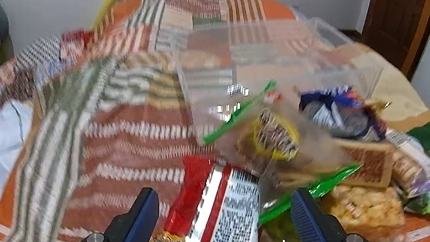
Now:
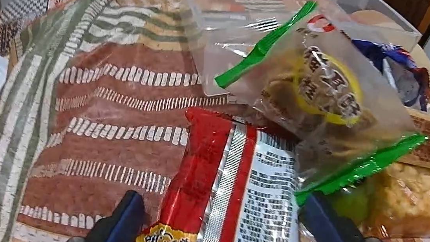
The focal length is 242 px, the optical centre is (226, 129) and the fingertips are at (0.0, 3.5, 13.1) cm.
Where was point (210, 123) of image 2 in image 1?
[197, 166]
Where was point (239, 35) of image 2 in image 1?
[221, 100]
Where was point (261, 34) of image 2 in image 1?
[234, 99]
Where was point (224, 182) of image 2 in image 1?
[205, 205]
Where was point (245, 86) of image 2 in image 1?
[220, 140]
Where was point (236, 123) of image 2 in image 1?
[216, 165]
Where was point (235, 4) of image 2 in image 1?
[227, 55]
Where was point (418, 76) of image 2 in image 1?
[365, 112]
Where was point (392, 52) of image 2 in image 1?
[340, 96]
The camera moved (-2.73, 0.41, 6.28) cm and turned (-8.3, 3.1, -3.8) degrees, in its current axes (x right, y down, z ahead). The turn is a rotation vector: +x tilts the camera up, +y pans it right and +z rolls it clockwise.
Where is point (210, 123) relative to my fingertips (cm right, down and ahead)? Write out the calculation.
Same point in image 1: (197, 166)
Lens distortion: small
With the camera's turn undone = (197, 166) rotated by (8.3, -3.1, 3.8) degrees = (183, 128)
Parallax in x = 183 − 210 = -27 px
Pixels from centre = 183 − 226 = -43 px
Depth = (focal length × move right − pixels from centre × move ahead) / parallax = (242 × (-2.73) − (-43) × 6.28) / (-27) = (-660.66 − (-270.04)) / (-27) = -390.62 / (-27) = 14.5 cm
Right of the camera = (x − centre x) × depth / focal length = (210 − 226) × 14.5 / 242 = -1.0 cm
Down from the camera = (y − centre y) × depth / focal length = (123 − 129) × 14.5 / 242 = -0.4 cm
Offset = (right, down, depth) − fingertips = (-1.0, -0.4, 14.5) − (0.0, 3.5, 13.1) = (-1.0, -3.9, 1.4) cm
Would closing now pinch that exact spot? no
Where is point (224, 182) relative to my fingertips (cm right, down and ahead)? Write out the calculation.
Same point in image 1: (205, 205)
Lens distortion: small
With the camera's turn undone = (205, 205) rotated by (8.3, -3.1, 3.8) degrees = (189, 166)
Parallax in x = 189 − 224 = -35 px
Pixels from centre = 189 − 226 = -37 px
Depth = (focal length × move right − pixels from centre × move ahead) / parallax = (242 × (-2.73) − (-37) × 6.28) / (-35) = (-660.66 − (-232.36)) / (-35) = -428.3 / (-35) = 12.2 cm
Right of the camera = (x − centre x) × depth / focal length = (224 − 226) × 12.2 / 242 = -0.1 cm
Down from the camera = (y − centre y) × depth / focal length = (182 − 129) × 12.2 / 242 = 2.7 cm
Offset = (right, down, depth) − fingertips = (-0.1, 2.7, 12.2) − (0.0, 3.5, 13.1) = (-0.1, -0.8, -0.9) cm
Would closing now pinch that exact spot? yes
